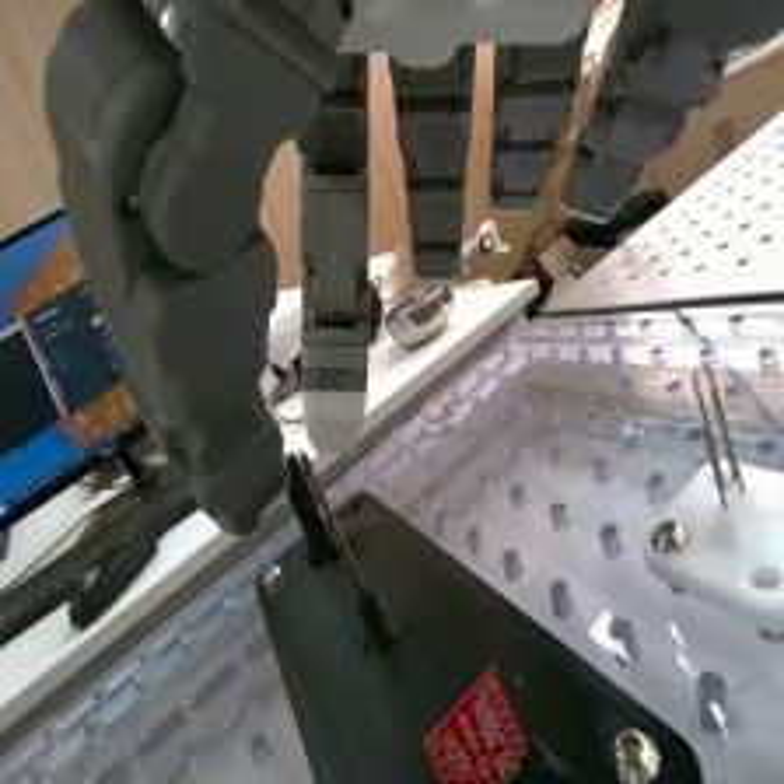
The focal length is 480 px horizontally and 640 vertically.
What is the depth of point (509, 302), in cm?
69.8
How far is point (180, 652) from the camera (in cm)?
24.2
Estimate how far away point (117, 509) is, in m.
0.83
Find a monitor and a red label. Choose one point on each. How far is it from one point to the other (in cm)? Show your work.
Monitor: pixel (68, 411), depth ≈ 81.2 cm
Red label: pixel (481, 740), depth ≈ 10.0 cm
Gap across the image ≈ 58.0 cm
Depth gap = 81.2 - 10.0 = 71.2 cm
Total distance = √(gap across the image² + depth gap²) = √(58.0² + 71.2²) = 91.8 cm
